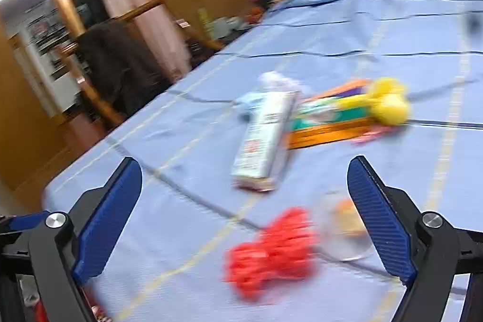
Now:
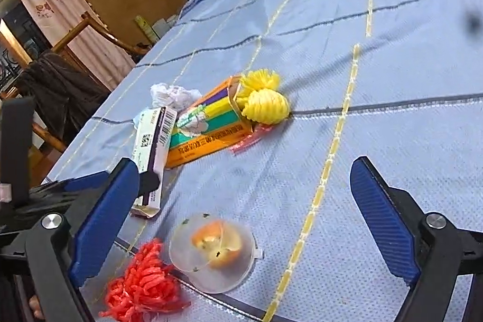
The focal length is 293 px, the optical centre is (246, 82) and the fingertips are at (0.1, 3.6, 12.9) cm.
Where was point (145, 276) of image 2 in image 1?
[291, 239]
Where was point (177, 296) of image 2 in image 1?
[306, 264]
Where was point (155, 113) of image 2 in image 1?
[281, 95]
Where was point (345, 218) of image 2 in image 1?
[451, 204]
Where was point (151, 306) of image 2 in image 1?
[283, 271]
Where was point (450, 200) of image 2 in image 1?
out of view
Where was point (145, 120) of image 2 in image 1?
[269, 100]
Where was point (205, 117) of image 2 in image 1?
[334, 108]
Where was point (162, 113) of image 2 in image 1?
[290, 97]
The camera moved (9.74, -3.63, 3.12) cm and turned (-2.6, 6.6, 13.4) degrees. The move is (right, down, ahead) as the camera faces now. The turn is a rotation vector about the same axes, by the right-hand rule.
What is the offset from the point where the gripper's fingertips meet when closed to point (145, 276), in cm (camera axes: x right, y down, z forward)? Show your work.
Match in image 1: (291, 239)
Lens distortion: too large to triangulate
Depth ≈ 15.1 cm
Right of the camera ≈ -6.5 cm
Down from the camera ≈ 12.6 cm
From the fingertips = (right, down, depth) − fingertips = (-6.5, 12.6, 15.1) − (0.1, 3.6, 12.9) = (-6.6, 9.0, 2.2) cm
Between the fingers? no
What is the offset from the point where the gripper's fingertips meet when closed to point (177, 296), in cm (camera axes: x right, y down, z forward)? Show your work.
Match in image 1: (306, 264)
Lens distortion: too large to triangulate
Depth ≈ 15.4 cm
Right of the camera ≈ -4.7 cm
Down from the camera ≈ 14.4 cm
From the fingertips = (right, down, depth) − fingertips = (-4.7, 14.4, 15.4) − (0.1, 3.6, 12.9) = (-4.8, 10.8, 2.5) cm
Between the fingers? no
